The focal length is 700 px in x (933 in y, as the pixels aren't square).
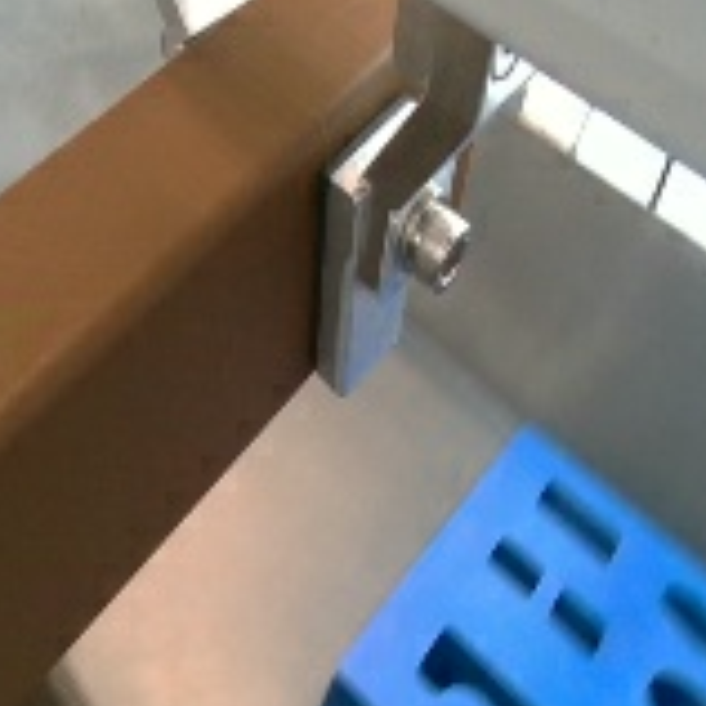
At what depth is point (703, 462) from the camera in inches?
19.67

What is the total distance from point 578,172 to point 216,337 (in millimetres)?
473

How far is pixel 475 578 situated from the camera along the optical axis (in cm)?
32.4

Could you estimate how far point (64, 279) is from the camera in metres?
0.10

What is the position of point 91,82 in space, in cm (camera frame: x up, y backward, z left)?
(13.6, -45.8, 17.5)

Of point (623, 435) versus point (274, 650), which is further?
point (623, 435)

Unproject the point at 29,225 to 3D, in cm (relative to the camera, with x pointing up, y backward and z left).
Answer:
(1.5, -10.2, 4.9)

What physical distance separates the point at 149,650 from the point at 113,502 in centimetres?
19.8

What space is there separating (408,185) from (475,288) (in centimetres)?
46.0

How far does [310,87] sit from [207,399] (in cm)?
4.4

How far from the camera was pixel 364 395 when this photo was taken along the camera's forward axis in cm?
49.8

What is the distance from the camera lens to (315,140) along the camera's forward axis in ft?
0.39

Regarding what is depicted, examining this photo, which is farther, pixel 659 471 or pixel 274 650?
pixel 659 471

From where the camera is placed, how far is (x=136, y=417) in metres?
0.11

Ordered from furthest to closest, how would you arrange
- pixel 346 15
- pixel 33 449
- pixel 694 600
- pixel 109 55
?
1. pixel 109 55
2. pixel 694 600
3. pixel 346 15
4. pixel 33 449

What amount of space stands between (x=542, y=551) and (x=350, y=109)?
27.7 cm

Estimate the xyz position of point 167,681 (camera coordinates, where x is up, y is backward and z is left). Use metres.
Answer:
(-0.104, -0.279, 0.078)

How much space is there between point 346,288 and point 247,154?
0.03m

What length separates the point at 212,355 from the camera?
0.379ft

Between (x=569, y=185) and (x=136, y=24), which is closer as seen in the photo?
(x=136, y=24)

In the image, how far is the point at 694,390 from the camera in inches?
19.82

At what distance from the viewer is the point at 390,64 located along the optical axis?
12.7 centimetres

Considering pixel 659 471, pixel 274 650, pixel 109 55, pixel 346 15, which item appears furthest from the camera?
pixel 659 471
